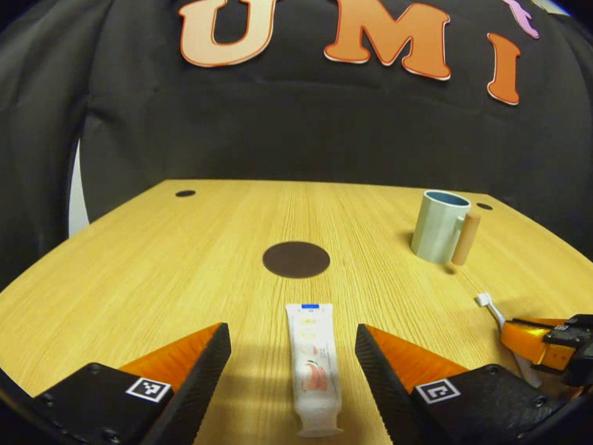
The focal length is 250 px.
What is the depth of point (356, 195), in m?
0.620
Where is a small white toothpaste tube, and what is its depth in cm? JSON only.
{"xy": [310, 315], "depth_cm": 24.7}
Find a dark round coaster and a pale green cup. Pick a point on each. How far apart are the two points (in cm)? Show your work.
Dark round coaster: at (292, 258), depth ≈ 35.8 cm
Pale green cup: at (446, 208), depth ≈ 31.2 cm
Gap in the image plane ≈ 23.5 cm
Depth gap = 35.8 − 31.2 = 4.6 cm
Total distance = √(gap in the image plane² + depth gap²) = √(23.5² + 4.6²) = 23.9 cm
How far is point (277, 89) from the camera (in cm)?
57.6
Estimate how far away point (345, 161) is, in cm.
67.1
